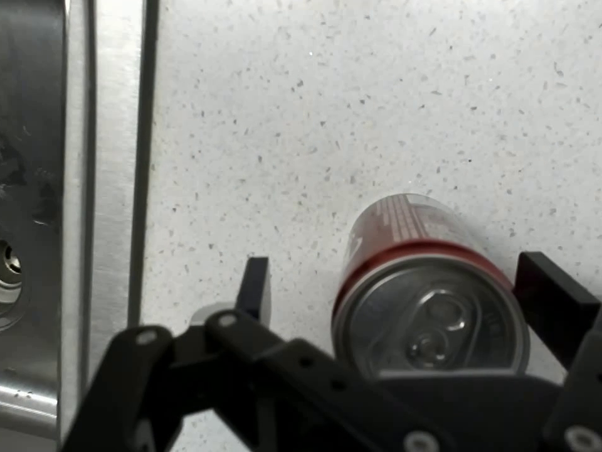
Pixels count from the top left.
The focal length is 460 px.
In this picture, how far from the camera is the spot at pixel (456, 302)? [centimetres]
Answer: 12.5 centimetres.
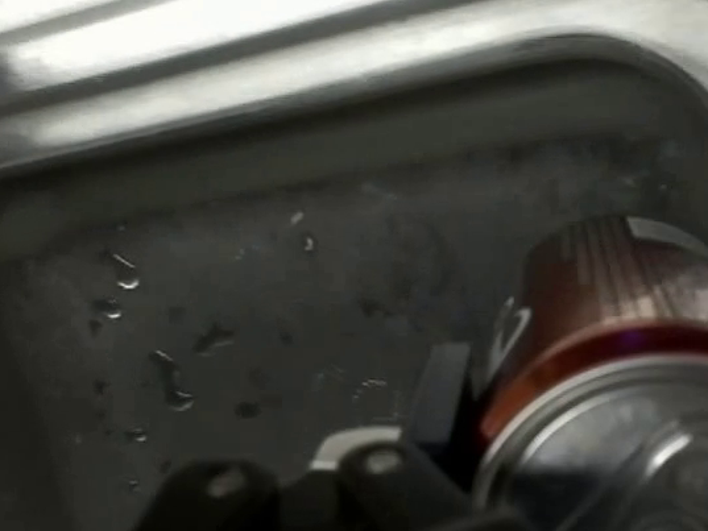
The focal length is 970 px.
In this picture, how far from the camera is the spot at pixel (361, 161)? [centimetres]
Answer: 41.5 centimetres.
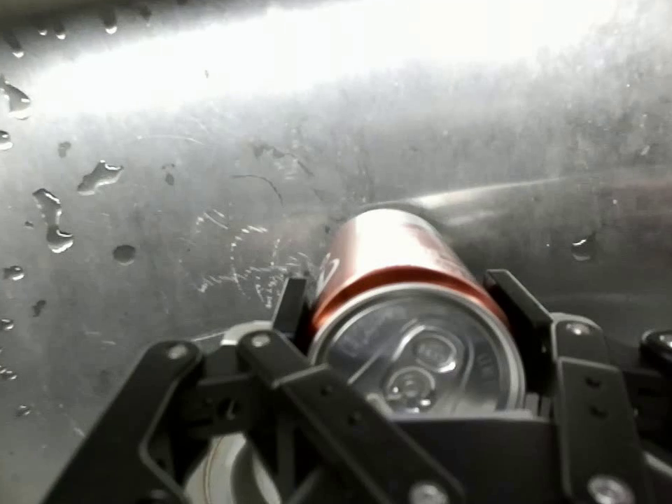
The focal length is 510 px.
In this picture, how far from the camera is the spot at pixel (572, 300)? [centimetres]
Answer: 21.6 centimetres.
